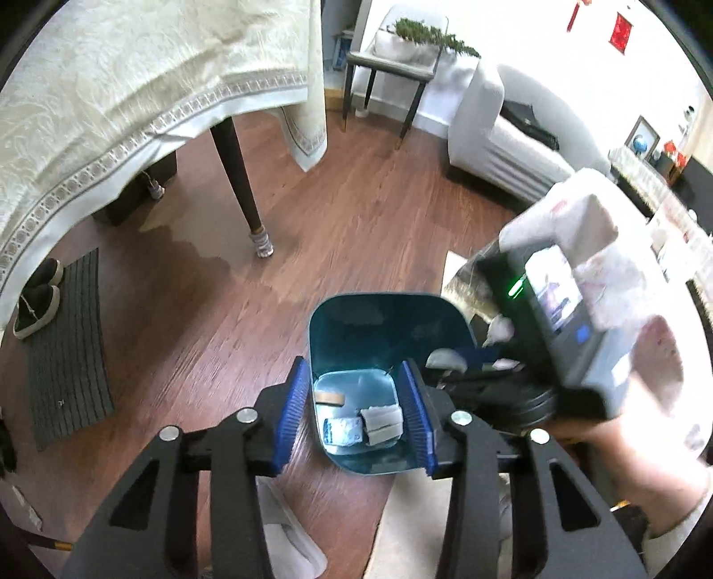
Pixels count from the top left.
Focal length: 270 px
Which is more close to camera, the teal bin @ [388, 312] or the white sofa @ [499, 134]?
The teal bin.
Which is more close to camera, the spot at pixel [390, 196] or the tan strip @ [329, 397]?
The tan strip @ [329, 397].
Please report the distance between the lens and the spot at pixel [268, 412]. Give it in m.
Roughly 0.089 m.
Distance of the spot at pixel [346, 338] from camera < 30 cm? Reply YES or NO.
NO.
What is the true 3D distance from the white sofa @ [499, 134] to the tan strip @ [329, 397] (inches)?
Roughly 43.4 in.
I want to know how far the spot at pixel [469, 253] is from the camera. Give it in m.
Roughly 0.876 m.
